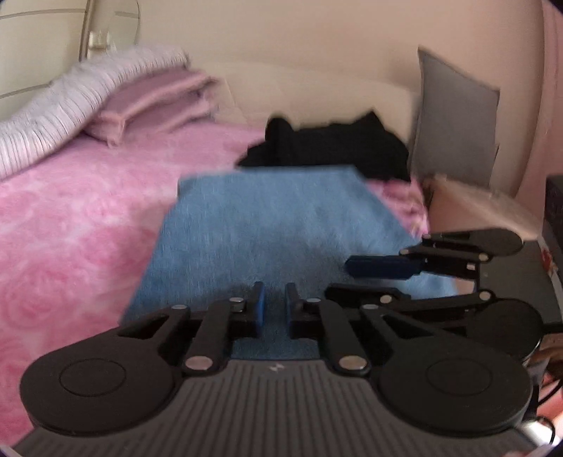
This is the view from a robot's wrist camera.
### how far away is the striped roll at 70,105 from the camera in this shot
It's about 0.466 meters away.

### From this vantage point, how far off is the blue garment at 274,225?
0.220 meters.

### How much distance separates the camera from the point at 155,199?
Roughly 0.362 meters from the viewpoint.

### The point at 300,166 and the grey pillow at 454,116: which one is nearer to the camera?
The point at 300,166 is nearer the lens.

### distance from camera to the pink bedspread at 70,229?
Roughly 0.263 meters.

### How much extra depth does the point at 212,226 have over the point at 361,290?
The point at 212,226 sits 0.059 meters further back.

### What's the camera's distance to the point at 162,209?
It's roughly 0.339 meters from the lens.

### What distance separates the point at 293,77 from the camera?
That's 0.777 meters.

